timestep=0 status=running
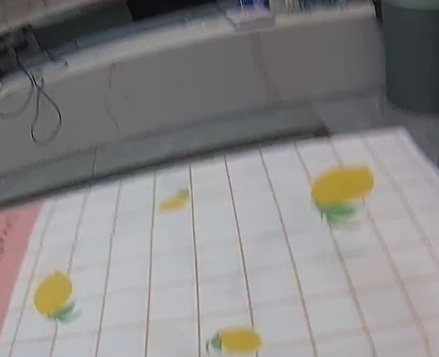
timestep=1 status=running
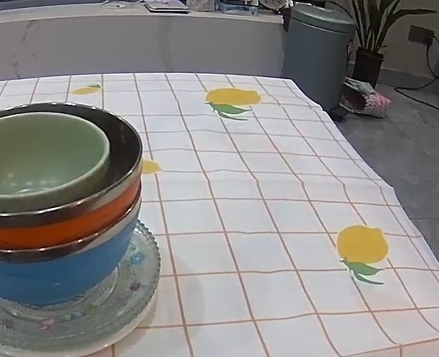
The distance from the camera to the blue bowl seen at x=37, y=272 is 0.22 metres.
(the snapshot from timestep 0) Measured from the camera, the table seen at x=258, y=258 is 0.47 metres away.
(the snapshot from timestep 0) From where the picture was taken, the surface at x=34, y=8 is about 1.58 metres away.
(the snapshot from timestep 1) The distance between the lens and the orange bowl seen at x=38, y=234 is 0.21 metres.
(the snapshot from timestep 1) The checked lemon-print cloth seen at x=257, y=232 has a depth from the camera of 0.40 metres.
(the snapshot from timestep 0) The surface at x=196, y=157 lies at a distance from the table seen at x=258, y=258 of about 1.01 metres.
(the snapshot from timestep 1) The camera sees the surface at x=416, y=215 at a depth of 1.27 metres.
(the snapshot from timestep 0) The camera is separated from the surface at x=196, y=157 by 1.47 metres.
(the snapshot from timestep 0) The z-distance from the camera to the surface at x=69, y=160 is 1.62 metres.
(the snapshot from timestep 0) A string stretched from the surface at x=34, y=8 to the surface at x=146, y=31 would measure 0.43 metres.
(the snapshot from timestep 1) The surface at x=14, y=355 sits 0.24 metres from the camera.
